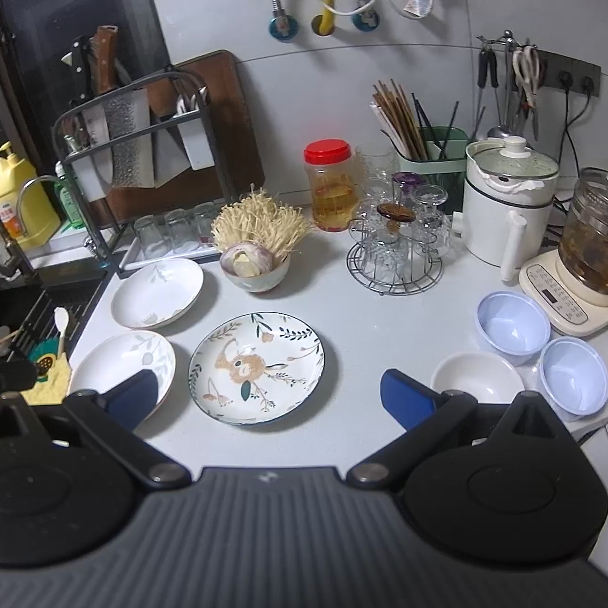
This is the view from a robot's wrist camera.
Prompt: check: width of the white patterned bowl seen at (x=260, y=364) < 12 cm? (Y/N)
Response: N

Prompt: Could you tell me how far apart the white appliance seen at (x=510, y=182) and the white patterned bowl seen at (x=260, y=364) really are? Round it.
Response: 47 cm

